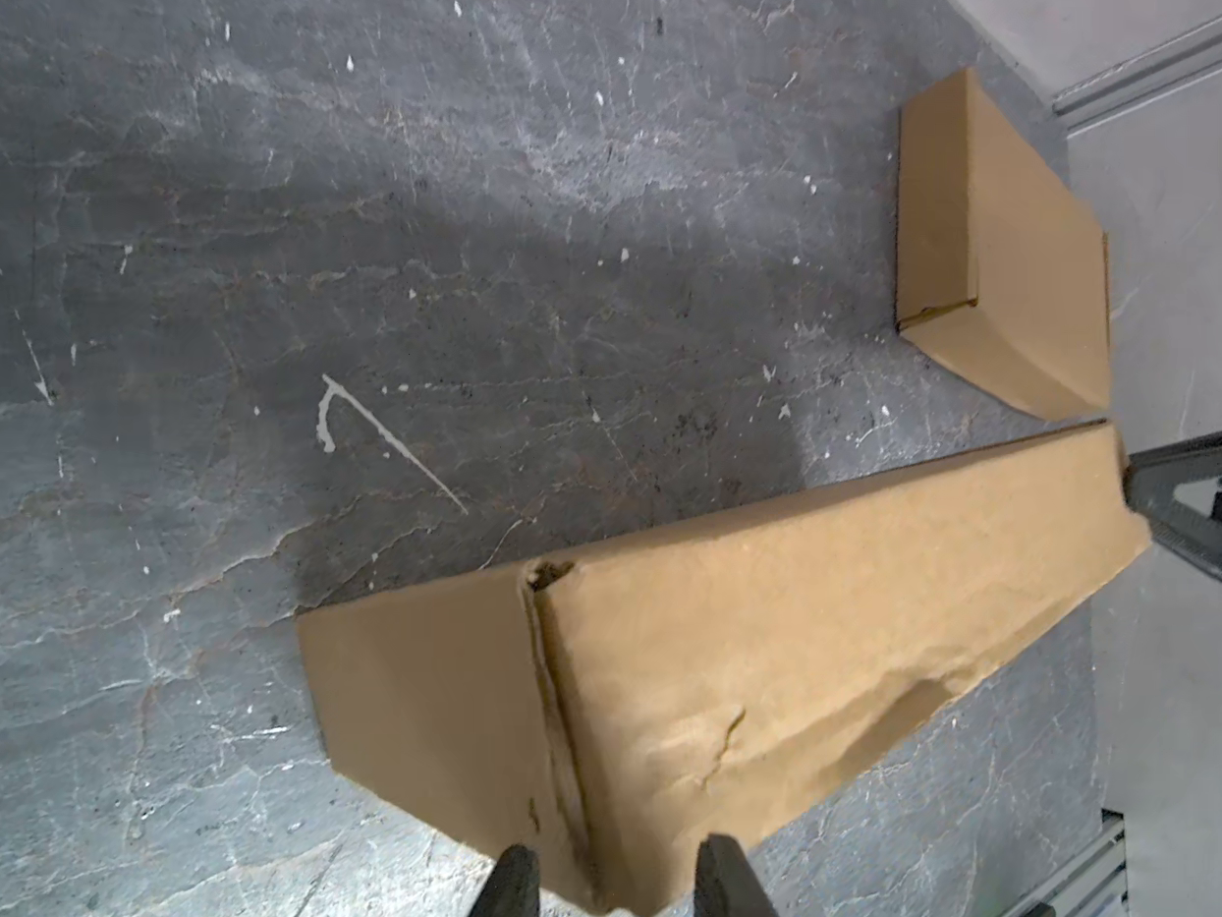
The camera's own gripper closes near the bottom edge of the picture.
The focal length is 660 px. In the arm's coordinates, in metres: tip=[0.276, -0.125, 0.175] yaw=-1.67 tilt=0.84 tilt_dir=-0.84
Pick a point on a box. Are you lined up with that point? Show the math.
Box: at (597, 703)
Spot straight below the gripper: (499, 822)
Error right in the image: about 0.005 m
Error up in the image: about 0.023 m
Image right, in the arm's axes = (cos(yaw), sin(yaw)) = (cos(-1.67), sin(-1.67)) = (-0.099, -0.995)
Image up, in the arm's axes = (-sin(yaw), cos(yaw)) = (0.995, -0.099)
Move = error right * image right + error up * image up = 0.005 * (-0.099, -0.995) + 0.023 * (0.995, -0.099) = (0.022, -0.007) m
Target = tip + move = (0.276, -0.125) + (0.022, -0.007) = (0.298, -0.132) m
Distance to move = sqrt(0.022^2 + (-0.007)^2) = 0.023 m
Lined up (within 0.02 m)? 0.023 >= 0.02, so no
